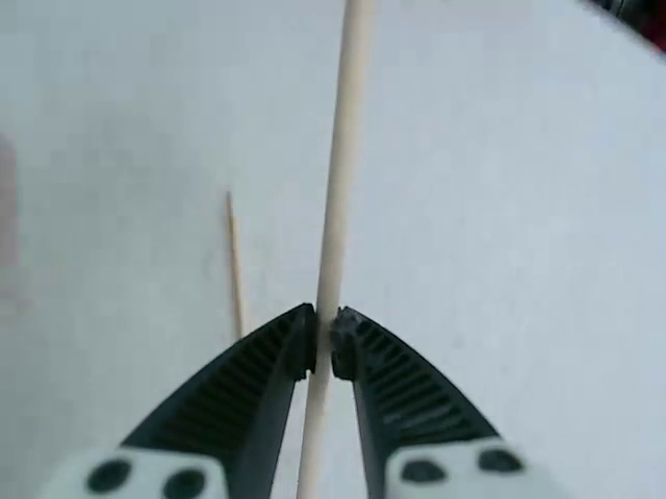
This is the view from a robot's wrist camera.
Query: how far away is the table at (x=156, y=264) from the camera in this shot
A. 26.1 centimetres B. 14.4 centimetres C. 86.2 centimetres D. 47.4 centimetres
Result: A
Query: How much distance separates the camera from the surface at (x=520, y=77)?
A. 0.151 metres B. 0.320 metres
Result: B
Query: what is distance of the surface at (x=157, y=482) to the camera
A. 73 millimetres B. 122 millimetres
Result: A
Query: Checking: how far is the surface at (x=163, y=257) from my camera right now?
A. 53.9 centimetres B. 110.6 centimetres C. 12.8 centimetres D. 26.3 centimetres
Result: D
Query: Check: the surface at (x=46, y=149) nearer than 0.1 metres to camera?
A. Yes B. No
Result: B
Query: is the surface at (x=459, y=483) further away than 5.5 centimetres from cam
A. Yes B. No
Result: A
